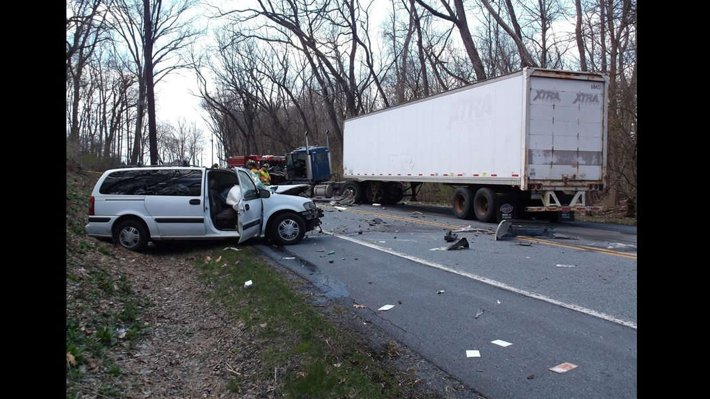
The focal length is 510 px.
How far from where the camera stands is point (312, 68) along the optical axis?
1452 inches

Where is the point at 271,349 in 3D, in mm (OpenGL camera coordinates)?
(-753, -1350, -4624)

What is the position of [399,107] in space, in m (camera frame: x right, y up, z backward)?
(1.82, 3.78, -20.98)

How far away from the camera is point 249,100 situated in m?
57.5

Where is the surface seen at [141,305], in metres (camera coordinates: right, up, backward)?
(-2.62, -1.30, -6.28)

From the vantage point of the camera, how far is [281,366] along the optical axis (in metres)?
4.28

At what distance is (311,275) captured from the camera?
8123mm

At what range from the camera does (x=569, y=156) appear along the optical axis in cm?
1420

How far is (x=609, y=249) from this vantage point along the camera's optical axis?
404 inches

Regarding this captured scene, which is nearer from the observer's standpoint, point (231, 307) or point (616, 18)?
point (231, 307)

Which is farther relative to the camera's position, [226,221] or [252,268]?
[226,221]

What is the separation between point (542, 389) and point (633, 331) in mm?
1897

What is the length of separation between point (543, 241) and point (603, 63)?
37.1ft

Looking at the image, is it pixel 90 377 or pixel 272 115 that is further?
pixel 272 115

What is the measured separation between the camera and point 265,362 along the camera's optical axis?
4429 mm

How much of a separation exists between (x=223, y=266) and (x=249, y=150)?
57.1 meters

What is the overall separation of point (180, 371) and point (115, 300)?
2.00 meters

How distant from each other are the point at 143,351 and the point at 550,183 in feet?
39.7

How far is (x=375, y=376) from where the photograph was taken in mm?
4032

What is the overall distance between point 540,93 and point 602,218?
5828mm

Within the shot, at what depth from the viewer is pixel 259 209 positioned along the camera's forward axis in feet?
35.0

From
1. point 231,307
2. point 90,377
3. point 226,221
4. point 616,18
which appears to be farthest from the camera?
point 616,18

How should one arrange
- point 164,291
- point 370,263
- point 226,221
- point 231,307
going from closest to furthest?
point 231,307
point 164,291
point 370,263
point 226,221
